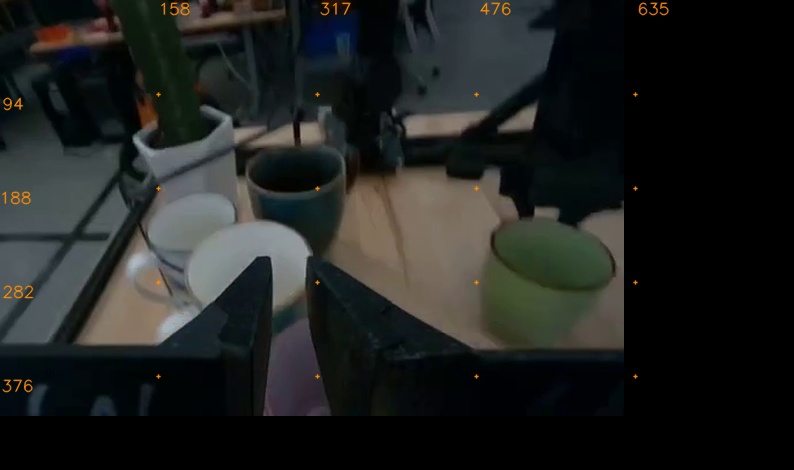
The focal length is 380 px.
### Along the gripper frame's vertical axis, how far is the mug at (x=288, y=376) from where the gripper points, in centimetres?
down: 12.9 centimetres

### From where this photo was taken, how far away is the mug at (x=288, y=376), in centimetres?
24.4 centimetres

